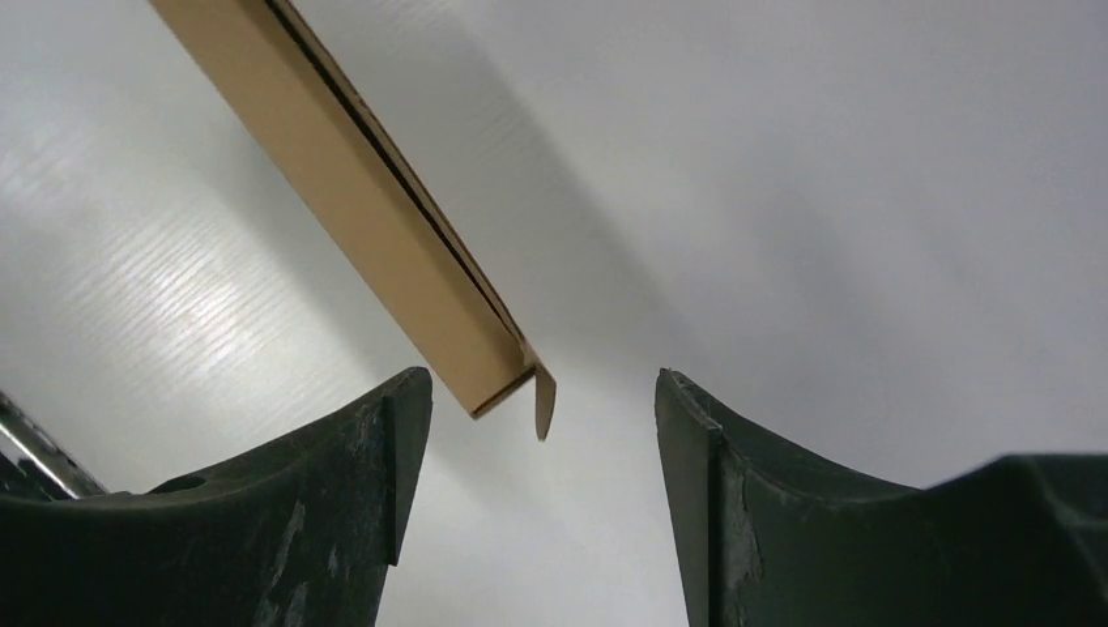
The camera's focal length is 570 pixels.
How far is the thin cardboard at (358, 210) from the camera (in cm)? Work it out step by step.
Actual size ≈ 3.4 cm
Edge pixels: (329, 233), (411, 170)
Size in the image = √((411 − 329)² + (233 − 170)²) = 103 px
Distance = focal length × actual size / size in the image = 570 × 3.4 / 103 = 18.8 cm
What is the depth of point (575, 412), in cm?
34.4
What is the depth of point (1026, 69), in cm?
38.5
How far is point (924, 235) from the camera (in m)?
0.38
